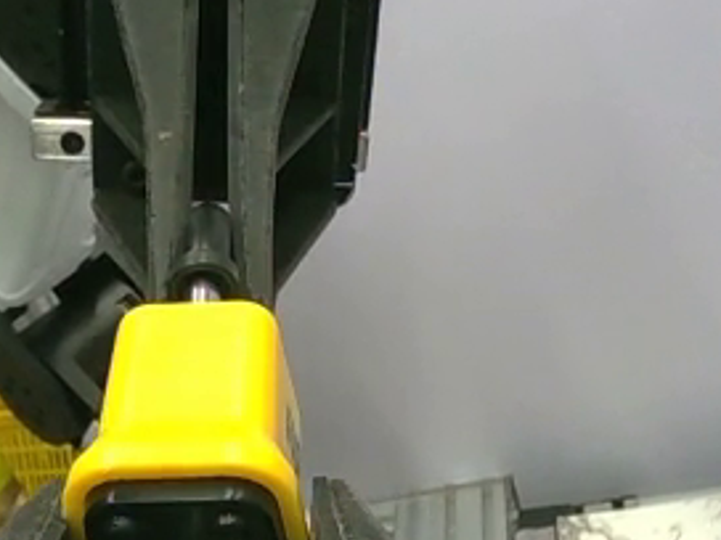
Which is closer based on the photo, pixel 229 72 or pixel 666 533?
pixel 229 72

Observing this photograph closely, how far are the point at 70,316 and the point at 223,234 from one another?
373mm

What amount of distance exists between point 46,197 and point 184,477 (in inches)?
13.95

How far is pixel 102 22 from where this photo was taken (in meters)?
0.220

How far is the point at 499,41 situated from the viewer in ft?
2.191

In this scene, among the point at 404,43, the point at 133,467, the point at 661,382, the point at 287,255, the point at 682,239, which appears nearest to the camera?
the point at 133,467

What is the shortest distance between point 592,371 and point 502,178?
171 millimetres

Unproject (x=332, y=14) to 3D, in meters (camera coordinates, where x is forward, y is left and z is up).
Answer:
(0.223, 0.006, 0.053)

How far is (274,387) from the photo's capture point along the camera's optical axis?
0.452 ft

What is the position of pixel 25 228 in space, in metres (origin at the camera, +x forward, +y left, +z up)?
(0.472, 0.155, 0.019)

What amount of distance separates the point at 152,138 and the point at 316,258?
1.874ft

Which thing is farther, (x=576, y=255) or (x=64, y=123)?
(x=576, y=255)

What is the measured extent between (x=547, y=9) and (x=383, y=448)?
0.365 metres

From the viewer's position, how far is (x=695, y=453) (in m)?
0.811

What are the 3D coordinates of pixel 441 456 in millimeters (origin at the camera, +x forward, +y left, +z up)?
(840, -64, -151)

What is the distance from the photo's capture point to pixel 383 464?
0.848 m

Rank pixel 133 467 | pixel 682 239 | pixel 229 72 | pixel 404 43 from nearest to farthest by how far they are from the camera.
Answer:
pixel 133 467 → pixel 229 72 → pixel 404 43 → pixel 682 239

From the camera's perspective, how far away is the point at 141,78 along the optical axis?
18.8 centimetres

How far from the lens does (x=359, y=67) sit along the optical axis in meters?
0.241

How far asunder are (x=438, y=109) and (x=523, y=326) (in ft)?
0.584

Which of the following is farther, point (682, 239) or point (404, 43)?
point (682, 239)

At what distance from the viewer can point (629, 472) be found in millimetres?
827

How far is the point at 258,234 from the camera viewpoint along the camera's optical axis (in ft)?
0.594
